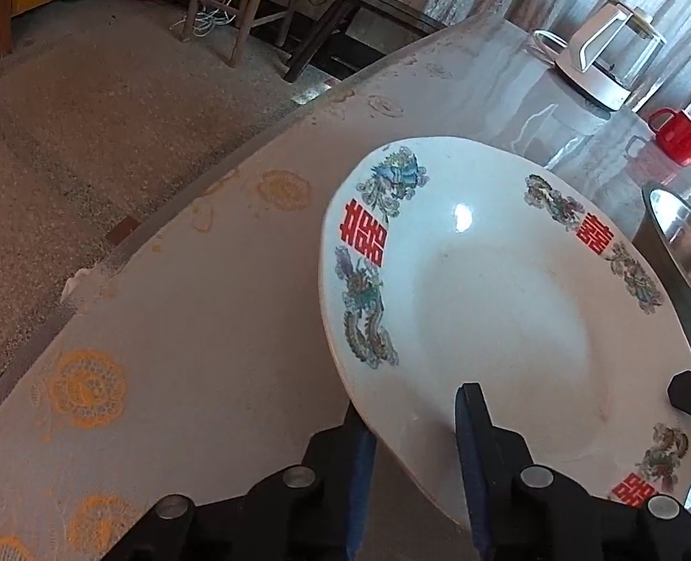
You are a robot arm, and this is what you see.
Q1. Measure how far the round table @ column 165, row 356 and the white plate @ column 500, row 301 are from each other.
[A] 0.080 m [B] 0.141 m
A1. [B] 0.141 m

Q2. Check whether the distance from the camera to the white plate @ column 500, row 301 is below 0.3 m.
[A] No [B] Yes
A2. [B] Yes

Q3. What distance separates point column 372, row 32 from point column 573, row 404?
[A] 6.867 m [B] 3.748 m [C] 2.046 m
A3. [C] 2.046 m

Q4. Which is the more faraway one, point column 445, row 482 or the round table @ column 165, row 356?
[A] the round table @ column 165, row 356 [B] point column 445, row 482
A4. [A] the round table @ column 165, row 356

